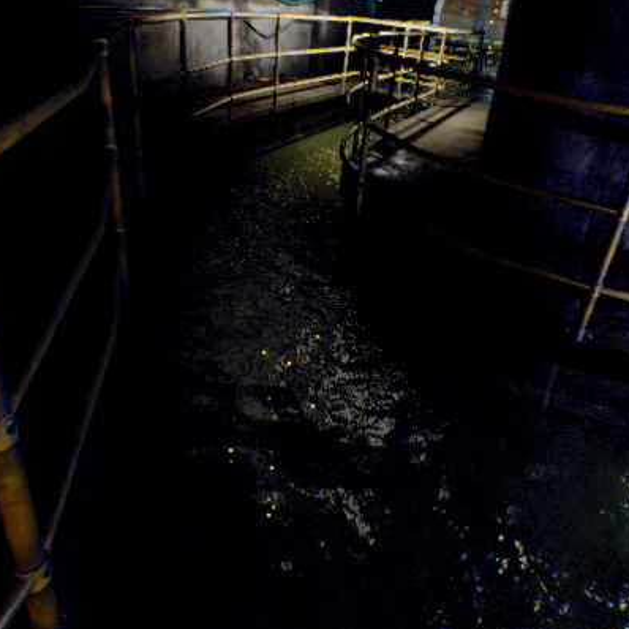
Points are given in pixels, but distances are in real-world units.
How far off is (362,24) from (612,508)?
12.2 metres

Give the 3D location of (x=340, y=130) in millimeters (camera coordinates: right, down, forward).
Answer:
(557, -3794, 9936)

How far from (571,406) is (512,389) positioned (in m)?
0.38

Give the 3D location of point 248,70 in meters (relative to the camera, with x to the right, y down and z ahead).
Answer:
(-1.16, -4.41, 8.71)

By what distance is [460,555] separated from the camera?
264 cm

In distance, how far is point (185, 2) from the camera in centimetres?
685

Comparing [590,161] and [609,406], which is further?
[590,161]

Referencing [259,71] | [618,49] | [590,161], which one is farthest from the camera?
[259,71]

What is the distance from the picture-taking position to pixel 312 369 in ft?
13.0

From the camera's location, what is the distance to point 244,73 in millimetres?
8632

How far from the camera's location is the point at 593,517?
9.47ft

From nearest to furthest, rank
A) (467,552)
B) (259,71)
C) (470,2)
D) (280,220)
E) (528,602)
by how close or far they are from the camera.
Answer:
(528,602), (467,552), (280,220), (259,71), (470,2)

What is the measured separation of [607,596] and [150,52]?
7.33m

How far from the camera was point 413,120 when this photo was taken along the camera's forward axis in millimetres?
7328

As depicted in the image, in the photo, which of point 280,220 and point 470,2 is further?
point 470,2

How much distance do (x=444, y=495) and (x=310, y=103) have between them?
7094 millimetres

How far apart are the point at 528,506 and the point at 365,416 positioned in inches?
44.7

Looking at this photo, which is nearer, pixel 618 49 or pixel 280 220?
pixel 618 49

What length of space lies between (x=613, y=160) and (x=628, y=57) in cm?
73

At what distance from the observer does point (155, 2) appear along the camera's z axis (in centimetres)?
637

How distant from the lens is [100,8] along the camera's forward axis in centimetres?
545

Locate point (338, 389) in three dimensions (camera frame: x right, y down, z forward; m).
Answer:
(0.20, 0.52, 3.78)

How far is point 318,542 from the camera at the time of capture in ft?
9.25
